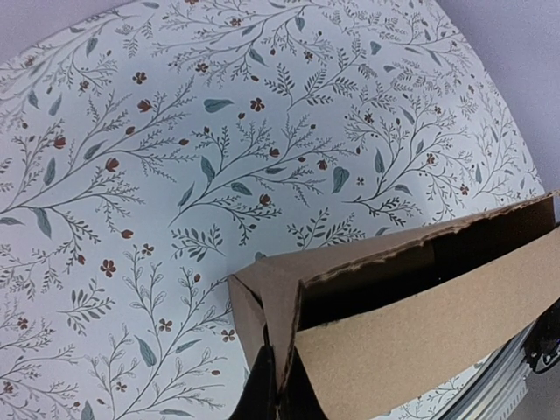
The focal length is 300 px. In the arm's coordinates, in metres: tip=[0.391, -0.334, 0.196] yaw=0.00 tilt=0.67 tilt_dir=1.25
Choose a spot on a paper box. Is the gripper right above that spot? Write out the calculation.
Paper box: pixel (376, 319)
Spot straight below the gripper: (231, 300)
Gap right in the image ~ 0.043 m
Gap up in the image ~ 0.010 m (measured parallel to the ground, though from here the point appears below the landing spot)
Image right, in the arm's axes = (cos(yaw), sin(yaw)) = (cos(0.00), sin(0.00)) = (1.000, 0.000)
Image up, in the arm's axes = (-sin(yaw), cos(yaw)) = (0.000, 1.000)
Move = gap right * image right + gap up * image up = 0.043 * (1.000, 0.000) + 0.010 * (0.000, 1.000) = (0.043, 0.010) m
Target = tip + move = (0.391, -0.334) + (0.043, 0.010) = (0.434, -0.324) m
Distance to move = sqrt(0.043**2 + 0.010**2) = 0.044 m
Lined up (within 0.02 m)? 0.044 >= 0.02, so no
